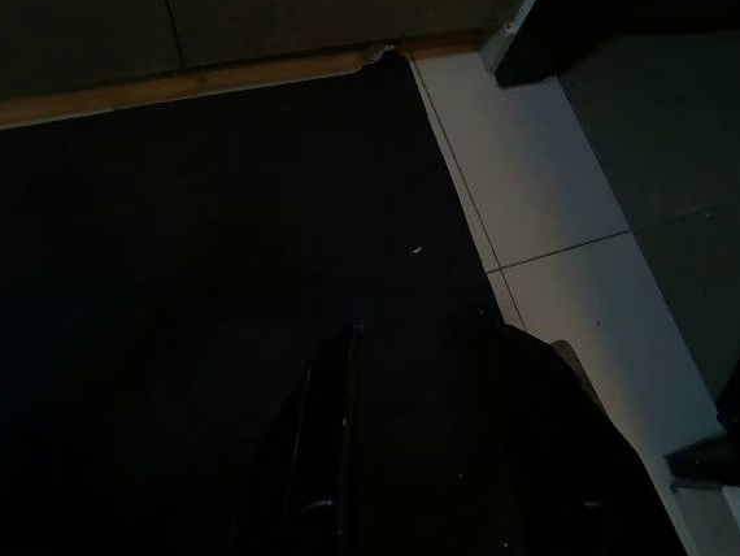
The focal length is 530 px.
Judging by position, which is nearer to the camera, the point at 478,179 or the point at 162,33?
the point at 162,33

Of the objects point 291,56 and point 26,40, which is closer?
point 26,40

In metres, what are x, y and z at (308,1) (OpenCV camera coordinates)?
(-0.086, -0.388, 0.736)

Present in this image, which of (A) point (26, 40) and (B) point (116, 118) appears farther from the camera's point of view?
(B) point (116, 118)

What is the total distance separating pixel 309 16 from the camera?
2.513 feet

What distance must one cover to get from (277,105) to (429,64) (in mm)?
286

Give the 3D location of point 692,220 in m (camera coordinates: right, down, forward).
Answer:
(0.516, -0.092, 0.823)

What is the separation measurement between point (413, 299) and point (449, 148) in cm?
27.7

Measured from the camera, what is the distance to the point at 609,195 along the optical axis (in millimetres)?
926

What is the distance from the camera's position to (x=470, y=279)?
0.831m

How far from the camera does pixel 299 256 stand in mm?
798

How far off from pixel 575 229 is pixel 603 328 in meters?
0.173

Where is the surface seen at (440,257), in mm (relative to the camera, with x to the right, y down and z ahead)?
(114, -33, 833)

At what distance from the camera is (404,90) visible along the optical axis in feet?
2.982

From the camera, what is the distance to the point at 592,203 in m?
0.913

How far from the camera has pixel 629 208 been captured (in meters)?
0.910

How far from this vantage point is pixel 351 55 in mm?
907

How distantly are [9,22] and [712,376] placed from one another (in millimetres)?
1112

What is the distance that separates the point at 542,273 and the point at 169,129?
63.6 cm

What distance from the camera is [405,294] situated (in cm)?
80.6

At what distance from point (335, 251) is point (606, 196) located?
1.637ft
